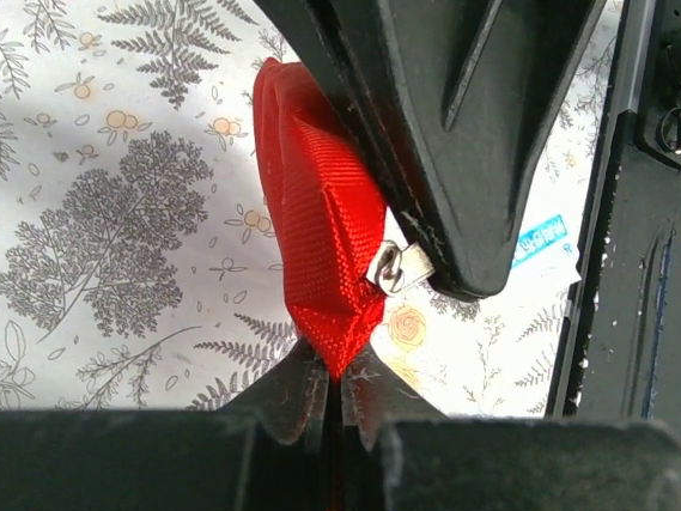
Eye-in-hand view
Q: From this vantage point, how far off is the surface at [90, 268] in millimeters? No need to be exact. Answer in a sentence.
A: The surface at [90, 268] lies at roughly 277mm from the camera.
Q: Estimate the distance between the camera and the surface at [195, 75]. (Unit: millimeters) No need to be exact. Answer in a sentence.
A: The estimated depth of the surface at [195, 75] from the camera is 319mm.
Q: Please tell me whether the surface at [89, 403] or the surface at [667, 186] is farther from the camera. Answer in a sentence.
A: Looking at the surface at [89, 403] and the surface at [667, 186], the one further back is the surface at [667, 186].
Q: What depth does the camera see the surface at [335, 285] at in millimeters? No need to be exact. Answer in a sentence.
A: The camera sees the surface at [335, 285] at a depth of 101mm.
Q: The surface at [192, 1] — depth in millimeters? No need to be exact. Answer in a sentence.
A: The camera's distance to the surface at [192, 1] comes out to 329mm.
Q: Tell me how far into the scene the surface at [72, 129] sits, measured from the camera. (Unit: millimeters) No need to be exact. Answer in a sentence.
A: In this image, the depth of the surface at [72, 129] is roughly 289mm.
